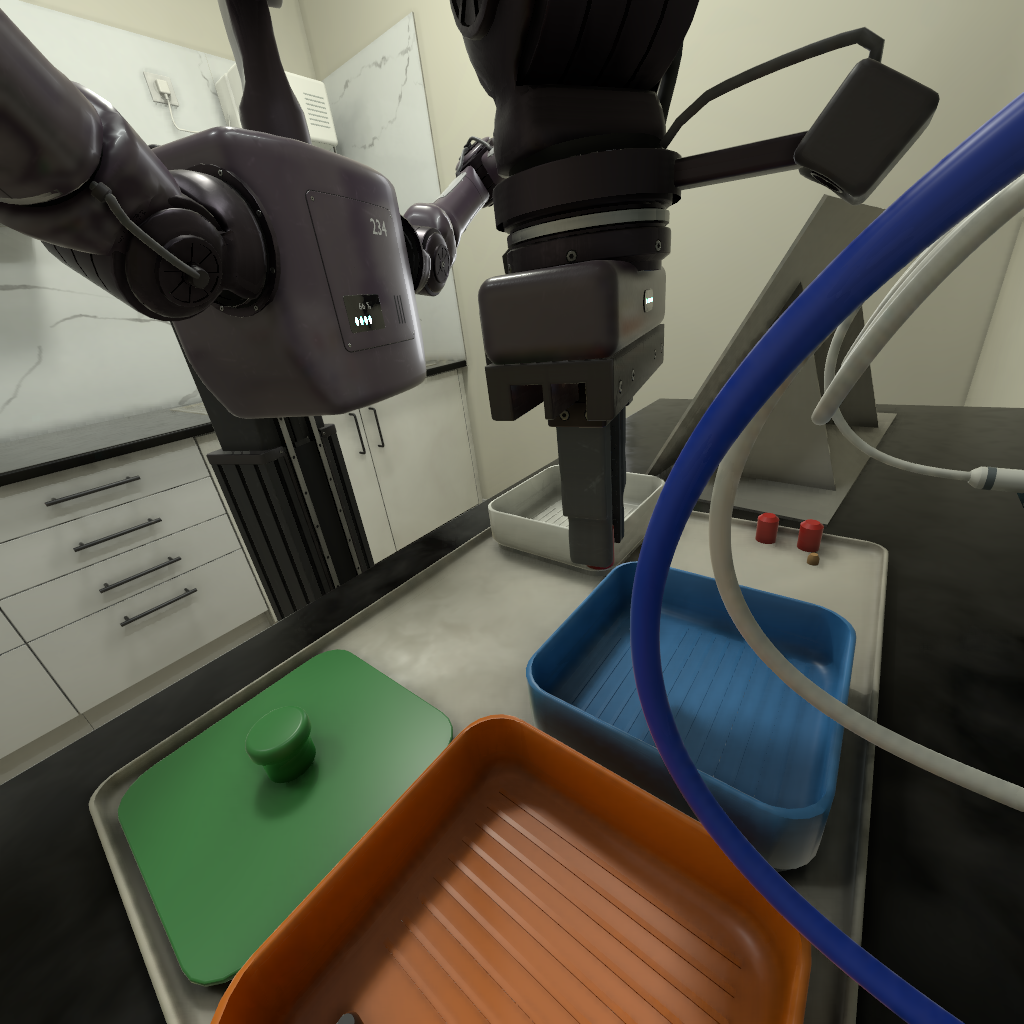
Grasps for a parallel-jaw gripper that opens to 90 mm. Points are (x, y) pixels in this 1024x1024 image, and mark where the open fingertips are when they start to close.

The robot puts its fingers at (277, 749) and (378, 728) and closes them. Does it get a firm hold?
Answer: No

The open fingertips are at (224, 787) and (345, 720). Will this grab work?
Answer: Yes

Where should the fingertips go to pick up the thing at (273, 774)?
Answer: [[235, 790], [336, 723]]

